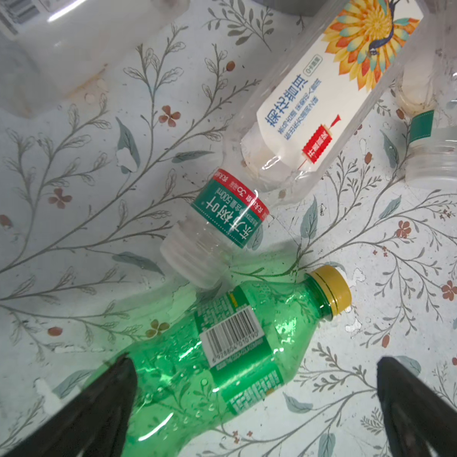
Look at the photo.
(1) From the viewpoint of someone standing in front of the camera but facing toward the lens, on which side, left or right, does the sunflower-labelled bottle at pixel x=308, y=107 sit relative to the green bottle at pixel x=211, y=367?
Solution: Left
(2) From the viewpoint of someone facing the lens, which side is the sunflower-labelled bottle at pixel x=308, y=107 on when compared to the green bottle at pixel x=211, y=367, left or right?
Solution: Left
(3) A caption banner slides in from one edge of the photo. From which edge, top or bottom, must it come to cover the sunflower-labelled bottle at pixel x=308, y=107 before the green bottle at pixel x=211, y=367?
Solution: Top
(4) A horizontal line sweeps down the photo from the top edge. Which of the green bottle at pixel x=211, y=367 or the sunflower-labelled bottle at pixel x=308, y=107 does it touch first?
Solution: The sunflower-labelled bottle
